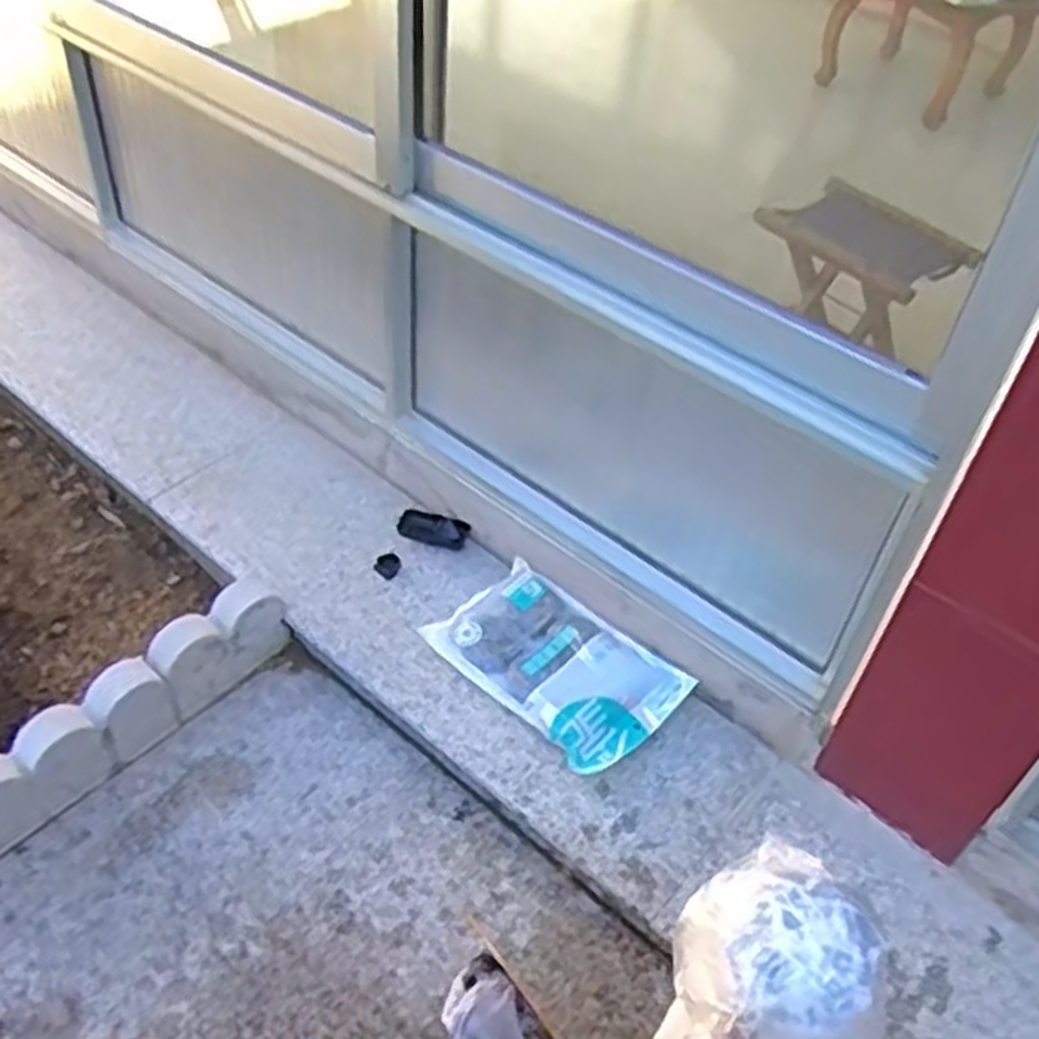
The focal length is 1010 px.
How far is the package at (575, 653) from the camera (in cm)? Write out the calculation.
Edge pixels: (475, 594), (644, 742)
Physical size: about 31.1 cm
Apparent size = sqrt((644 - 475)^2 + (742 - 594)^2) = 225 px
Distance from the camera = focal length * physical size / apparent size = 1010 * 31.1 / 225 = 139.6 cm
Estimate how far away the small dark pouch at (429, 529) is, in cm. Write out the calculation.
Edge pixels: (397, 521), (469, 537)
Physical size: about 11.5 cm
Apparent size = sqrt((469 - 397)^2 + (537 - 521)^2) = 74 px
Distance from the camera = focal length * physical size / apparent size = 1010 * 11.5 / 74 = 157.0 cm
